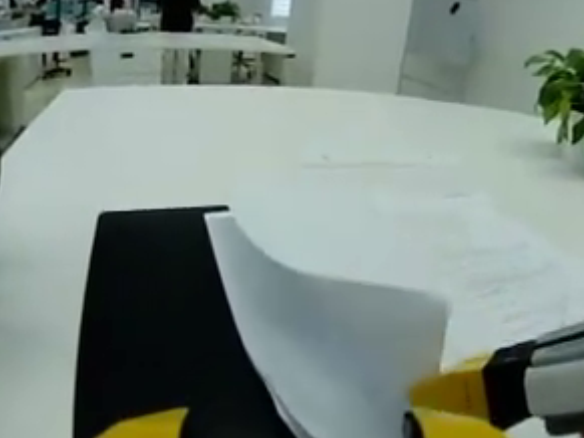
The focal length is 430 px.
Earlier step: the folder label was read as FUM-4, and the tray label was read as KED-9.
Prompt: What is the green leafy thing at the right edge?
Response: It is a plant.

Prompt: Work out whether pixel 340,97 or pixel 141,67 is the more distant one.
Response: Pixel 141,67

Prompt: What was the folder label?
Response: The folder label was FUM-4.

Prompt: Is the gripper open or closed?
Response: Partly in view, looks open

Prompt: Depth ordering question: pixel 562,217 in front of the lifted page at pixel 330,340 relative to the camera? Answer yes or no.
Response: No

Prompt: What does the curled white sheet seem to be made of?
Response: It seems to be made of paper.

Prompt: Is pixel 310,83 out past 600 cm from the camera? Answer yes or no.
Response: No

